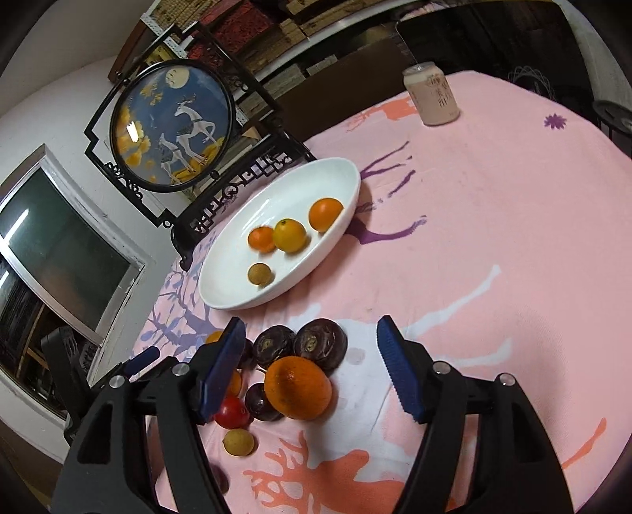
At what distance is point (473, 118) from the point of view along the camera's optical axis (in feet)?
0.793

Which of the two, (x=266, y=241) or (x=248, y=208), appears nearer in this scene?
(x=266, y=241)

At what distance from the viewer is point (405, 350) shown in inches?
3.45

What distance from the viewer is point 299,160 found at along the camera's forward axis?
506 millimetres

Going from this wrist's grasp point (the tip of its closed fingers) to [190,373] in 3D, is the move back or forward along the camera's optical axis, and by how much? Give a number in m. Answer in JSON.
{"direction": "back", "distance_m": 0.056}

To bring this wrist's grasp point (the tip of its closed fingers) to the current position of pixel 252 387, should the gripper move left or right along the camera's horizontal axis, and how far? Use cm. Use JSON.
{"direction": "left", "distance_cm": 4.8}

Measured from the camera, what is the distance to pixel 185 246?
55.0 centimetres

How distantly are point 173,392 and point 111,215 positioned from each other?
59.16 inches

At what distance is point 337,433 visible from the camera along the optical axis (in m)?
0.124

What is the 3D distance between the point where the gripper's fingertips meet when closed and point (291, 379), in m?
0.039

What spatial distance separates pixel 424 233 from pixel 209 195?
480 mm

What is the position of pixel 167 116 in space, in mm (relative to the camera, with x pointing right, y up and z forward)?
(-312, 303, 387)

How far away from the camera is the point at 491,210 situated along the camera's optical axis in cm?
15.5

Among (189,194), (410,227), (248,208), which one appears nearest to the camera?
(410,227)

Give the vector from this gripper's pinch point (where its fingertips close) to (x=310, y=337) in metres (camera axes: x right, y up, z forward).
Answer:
(-0.003, -0.021, 0.042)

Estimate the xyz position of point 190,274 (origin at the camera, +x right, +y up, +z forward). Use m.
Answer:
(-0.262, -0.035, 0.476)

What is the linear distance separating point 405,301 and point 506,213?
11.0cm

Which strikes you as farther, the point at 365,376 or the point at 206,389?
the point at 365,376

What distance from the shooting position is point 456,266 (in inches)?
5.99

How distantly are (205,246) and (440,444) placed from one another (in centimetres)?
55.4

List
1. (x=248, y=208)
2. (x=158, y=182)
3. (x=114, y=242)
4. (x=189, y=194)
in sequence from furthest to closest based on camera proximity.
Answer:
(x=189, y=194) → (x=114, y=242) → (x=158, y=182) → (x=248, y=208)

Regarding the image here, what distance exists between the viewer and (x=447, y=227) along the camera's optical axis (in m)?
0.177

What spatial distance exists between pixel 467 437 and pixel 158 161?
63.5cm

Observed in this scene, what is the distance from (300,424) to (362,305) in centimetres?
10.2

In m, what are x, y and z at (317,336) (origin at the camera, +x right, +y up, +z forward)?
(0.003, -0.056, 0.167)

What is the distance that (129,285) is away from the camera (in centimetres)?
114.5
